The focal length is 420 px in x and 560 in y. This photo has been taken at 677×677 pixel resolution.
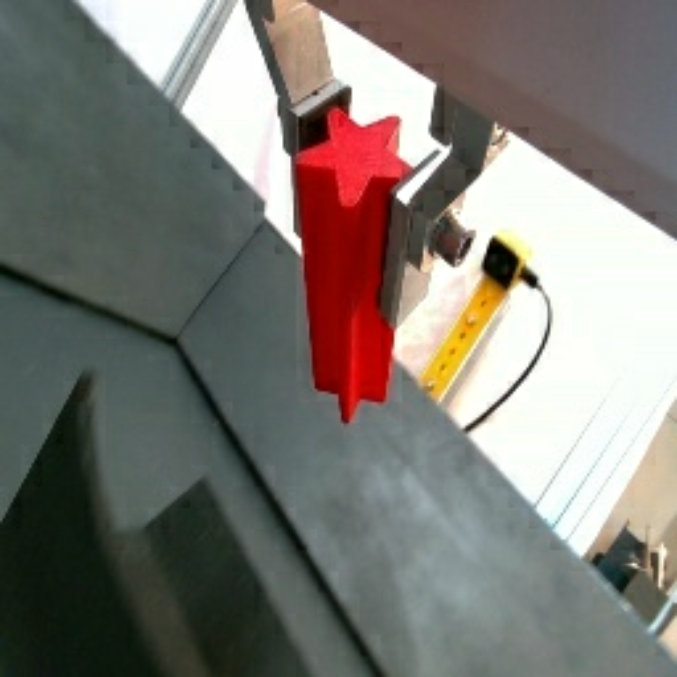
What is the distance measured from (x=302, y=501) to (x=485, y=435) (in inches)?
10.61

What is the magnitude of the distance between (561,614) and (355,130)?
0.364 meters

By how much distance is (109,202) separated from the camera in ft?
1.304

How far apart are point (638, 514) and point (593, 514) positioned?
3.649m

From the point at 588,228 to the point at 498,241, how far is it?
0.143 metres

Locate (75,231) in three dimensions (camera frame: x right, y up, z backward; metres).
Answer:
(-0.228, 0.074, -0.367)

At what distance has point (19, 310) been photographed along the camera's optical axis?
30.5 centimetres

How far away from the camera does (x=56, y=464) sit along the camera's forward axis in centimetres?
16.0

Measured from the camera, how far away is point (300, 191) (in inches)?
4.84

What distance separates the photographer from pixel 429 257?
0.375 feet

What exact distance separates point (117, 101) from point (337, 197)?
394 mm

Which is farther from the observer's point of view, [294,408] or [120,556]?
[294,408]

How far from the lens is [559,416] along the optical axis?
1.626 feet

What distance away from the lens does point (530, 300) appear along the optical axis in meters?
0.547

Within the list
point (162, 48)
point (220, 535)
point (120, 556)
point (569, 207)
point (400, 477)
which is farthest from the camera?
point (162, 48)

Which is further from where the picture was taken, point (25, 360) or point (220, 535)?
point (25, 360)

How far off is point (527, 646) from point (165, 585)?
0.282 meters

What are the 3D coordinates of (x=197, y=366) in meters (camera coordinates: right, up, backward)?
(-0.144, -0.020, -0.447)

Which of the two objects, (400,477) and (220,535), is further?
(400,477)

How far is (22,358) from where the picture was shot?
27.1 centimetres

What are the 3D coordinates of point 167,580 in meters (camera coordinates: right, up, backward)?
(-0.088, -0.097, -0.222)

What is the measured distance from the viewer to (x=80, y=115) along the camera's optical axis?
37.6 cm

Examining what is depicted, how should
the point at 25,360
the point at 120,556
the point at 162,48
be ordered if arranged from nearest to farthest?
the point at 120,556 → the point at 25,360 → the point at 162,48
